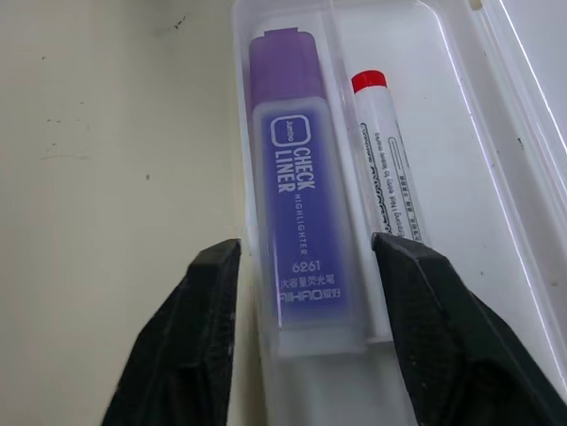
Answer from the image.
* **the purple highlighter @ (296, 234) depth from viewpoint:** 4.0in
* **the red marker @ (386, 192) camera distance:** 4.7in
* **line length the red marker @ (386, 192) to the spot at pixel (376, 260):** 1.0in
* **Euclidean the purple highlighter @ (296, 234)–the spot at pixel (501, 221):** 2.8in
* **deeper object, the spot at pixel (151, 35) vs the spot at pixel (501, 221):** the spot at pixel (151, 35)
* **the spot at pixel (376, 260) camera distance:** 4.2in
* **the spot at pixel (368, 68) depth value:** 5.7in
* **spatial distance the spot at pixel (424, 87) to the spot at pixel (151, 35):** 4.6in
